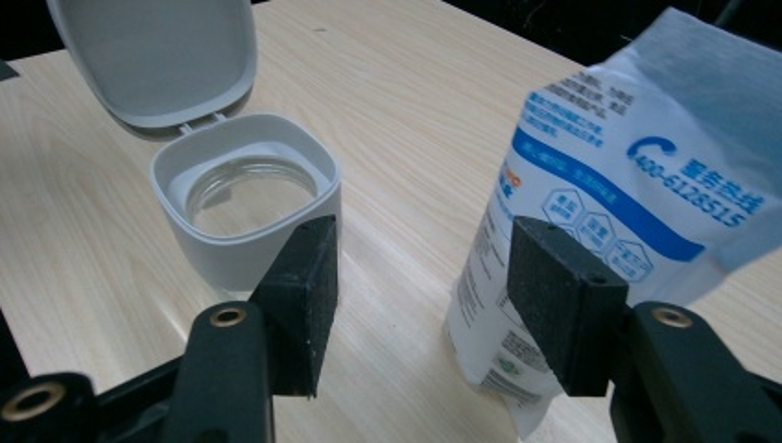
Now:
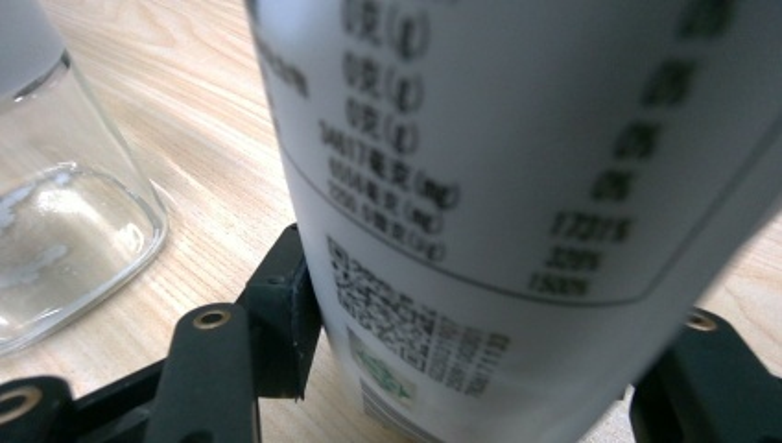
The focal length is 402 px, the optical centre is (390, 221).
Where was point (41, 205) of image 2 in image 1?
hidden
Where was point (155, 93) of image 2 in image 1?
hidden
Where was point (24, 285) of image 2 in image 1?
hidden
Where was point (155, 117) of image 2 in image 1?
hidden
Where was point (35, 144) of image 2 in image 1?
[255, 218]
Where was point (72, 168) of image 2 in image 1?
hidden
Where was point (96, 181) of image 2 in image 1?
hidden
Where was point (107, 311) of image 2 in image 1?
hidden
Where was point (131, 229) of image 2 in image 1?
hidden
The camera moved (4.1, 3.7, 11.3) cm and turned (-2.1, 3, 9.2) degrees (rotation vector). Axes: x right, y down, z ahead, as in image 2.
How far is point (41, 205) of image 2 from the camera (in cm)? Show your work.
Match in image 1: hidden, so can't triangulate
Depth by eye ≈ 15.0 cm
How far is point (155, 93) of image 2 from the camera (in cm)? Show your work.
Match in image 1: hidden, so can't triangulate
Depth by eye ≈ 20.0 cm
